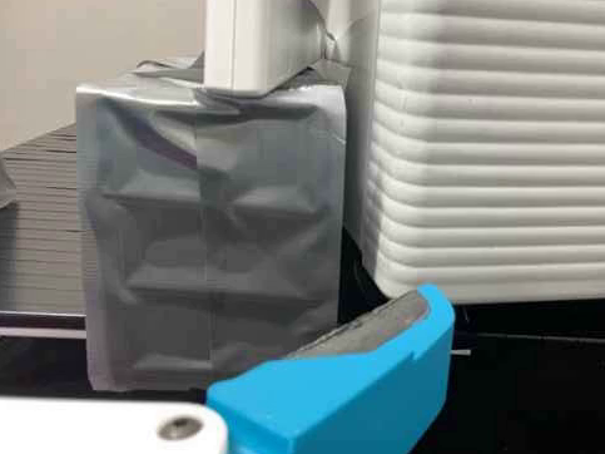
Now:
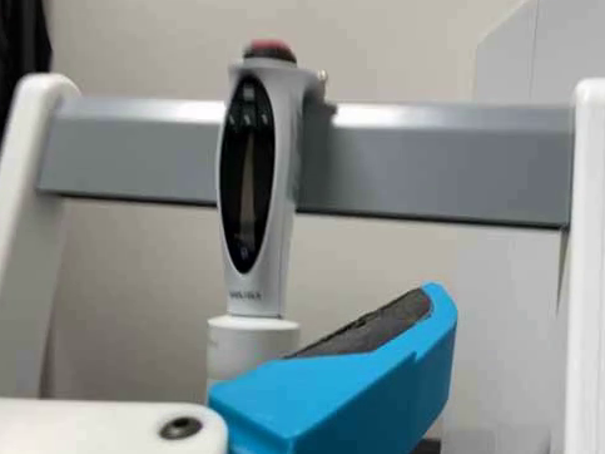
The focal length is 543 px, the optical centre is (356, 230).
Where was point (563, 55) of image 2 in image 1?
out of view
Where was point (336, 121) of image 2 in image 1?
out of view
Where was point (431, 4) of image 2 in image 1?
out of view
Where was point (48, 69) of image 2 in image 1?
out of view
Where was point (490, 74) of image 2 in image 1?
out of view
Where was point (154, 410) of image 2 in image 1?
on the gripper
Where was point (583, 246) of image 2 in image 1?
out of view
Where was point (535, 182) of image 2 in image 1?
out of view
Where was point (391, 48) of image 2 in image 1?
out of view
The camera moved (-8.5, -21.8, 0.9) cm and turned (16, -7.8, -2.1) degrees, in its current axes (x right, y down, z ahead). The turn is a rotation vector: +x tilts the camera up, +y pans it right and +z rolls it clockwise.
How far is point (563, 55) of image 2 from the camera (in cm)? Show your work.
In image 1: out of view, so can't triangulate
Depth ≈ 33.2 cm
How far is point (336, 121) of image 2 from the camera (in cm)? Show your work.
In image 1: out of view, so can't triangulate
Depth ≈ 24.5 cm
